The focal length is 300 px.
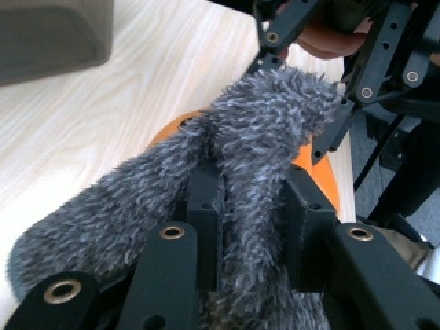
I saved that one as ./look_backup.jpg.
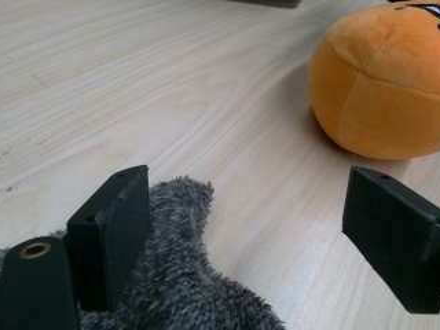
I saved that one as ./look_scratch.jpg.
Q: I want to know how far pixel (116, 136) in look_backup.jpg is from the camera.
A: Pixel (116, 136) in look_backup.jpg sits about 25.8 cm away.
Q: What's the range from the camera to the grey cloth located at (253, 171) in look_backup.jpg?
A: The camera is 9.2 cm from the grey cloth located at (253, 171) in look_backup.jpg.
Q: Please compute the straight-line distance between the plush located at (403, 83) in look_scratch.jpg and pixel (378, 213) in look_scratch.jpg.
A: It comes to 11.7 cm.
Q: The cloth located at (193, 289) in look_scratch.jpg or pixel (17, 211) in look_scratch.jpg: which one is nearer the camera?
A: The cloth located at (193, 289) in look_scratch.jpg sits closer.
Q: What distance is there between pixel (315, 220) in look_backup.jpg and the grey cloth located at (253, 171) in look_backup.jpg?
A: Roughly 2.5 cm.
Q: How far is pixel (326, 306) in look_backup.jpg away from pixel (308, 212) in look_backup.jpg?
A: The distance is about 2.5 cm.
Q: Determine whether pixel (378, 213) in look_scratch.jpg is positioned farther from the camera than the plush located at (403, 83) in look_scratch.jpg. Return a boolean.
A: False
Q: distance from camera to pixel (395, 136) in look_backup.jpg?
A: 140.3 cm from the camera.
